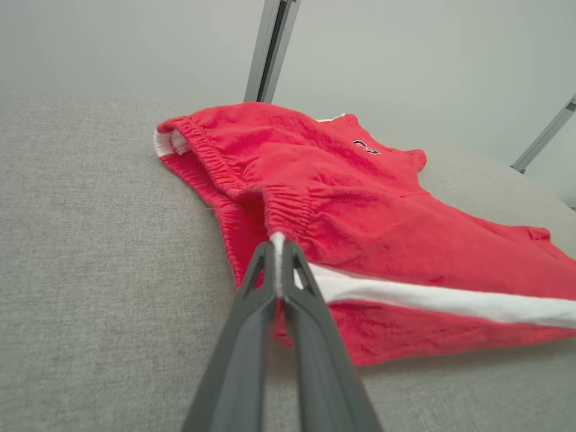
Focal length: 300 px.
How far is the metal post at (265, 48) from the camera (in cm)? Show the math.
Real span ≈ 6.5 cm
Edges: (255, 46), (284, 53)
Span in the image = √((284 - 255)² + (53 - 46)²) = 30 px
Depth = focal length × real span / span in the image = 300 × 6.5 / 30 = 65.0 cm
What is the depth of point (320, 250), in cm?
14.3
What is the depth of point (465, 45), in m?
0.715
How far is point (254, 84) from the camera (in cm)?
66.8
